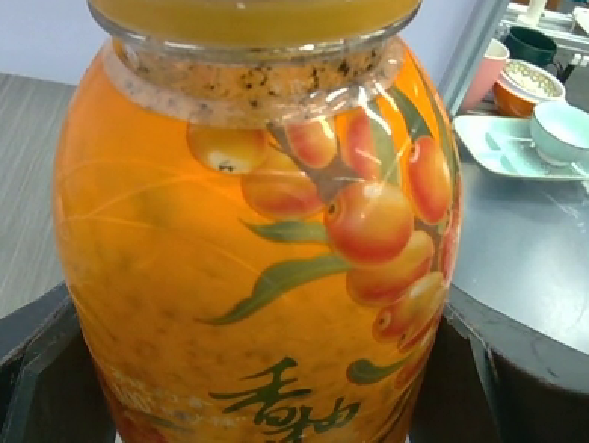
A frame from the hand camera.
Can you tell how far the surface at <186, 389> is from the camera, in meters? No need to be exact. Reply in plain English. The surface at <186, 389> has a depth from the camera of 0.08 meters.
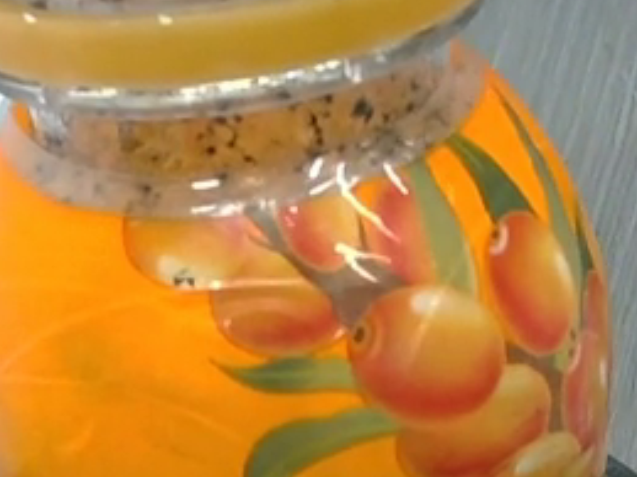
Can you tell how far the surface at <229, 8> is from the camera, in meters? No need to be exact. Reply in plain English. The surface at <229, 8> has a depth from the camera of 0.07 meters.
